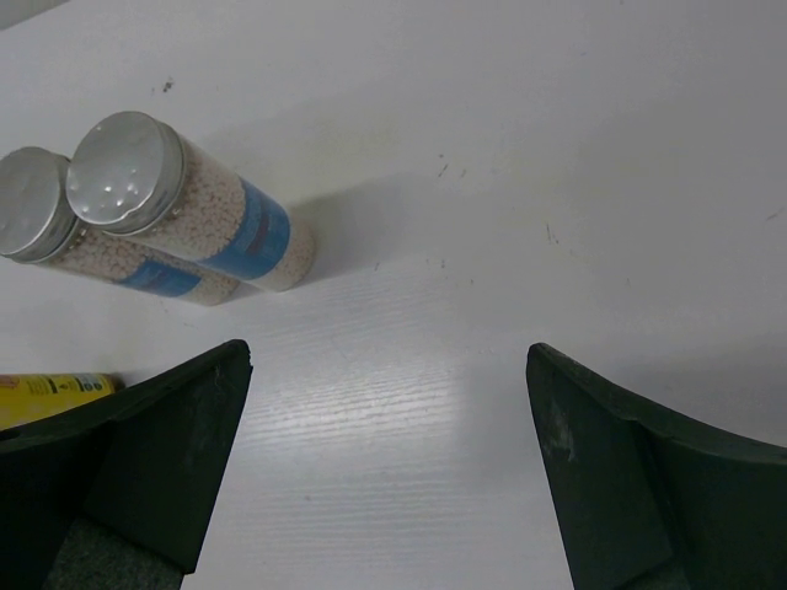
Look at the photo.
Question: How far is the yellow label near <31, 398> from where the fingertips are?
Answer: Looks like 28.3 cm.

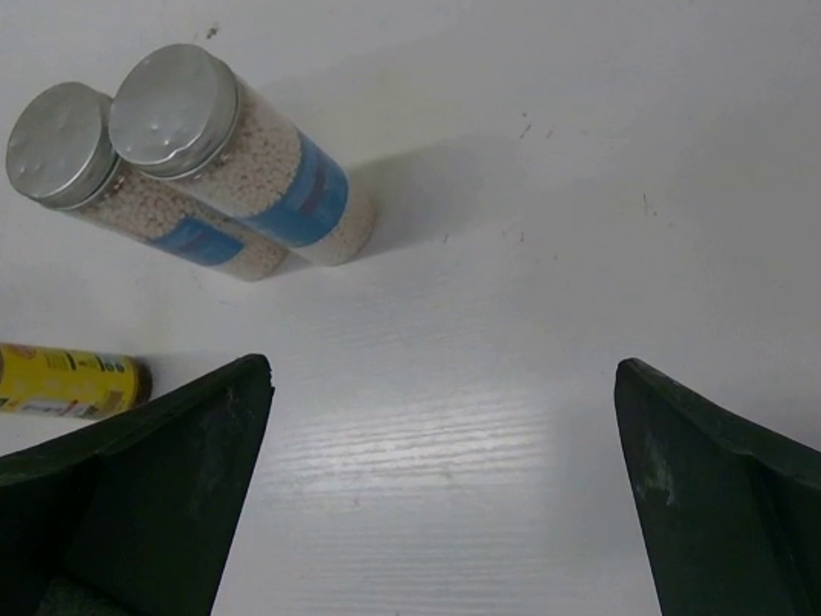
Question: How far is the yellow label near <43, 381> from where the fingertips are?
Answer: Looks like 29.4 cm.

